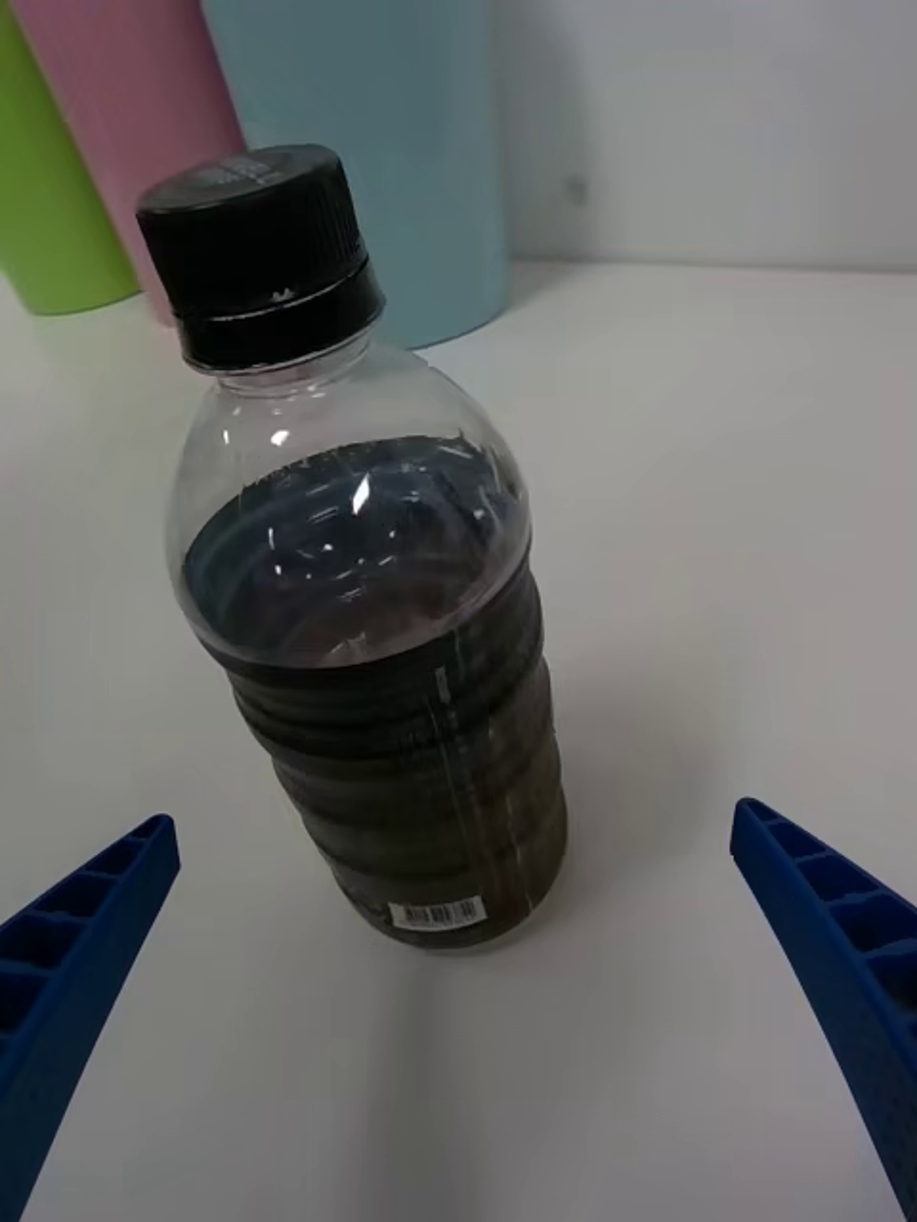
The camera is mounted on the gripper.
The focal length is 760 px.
### What's the depth to the bottle? A rough figure will do.
122 millimetres

### Is the breadth of the bottle smaller than 92 millimetres? (yes/no)
yes

